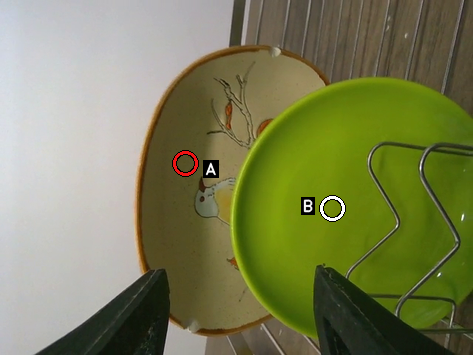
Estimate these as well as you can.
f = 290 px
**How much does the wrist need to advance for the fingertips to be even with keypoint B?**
Around 72 mm

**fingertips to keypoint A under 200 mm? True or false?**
True

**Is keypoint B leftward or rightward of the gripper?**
Right

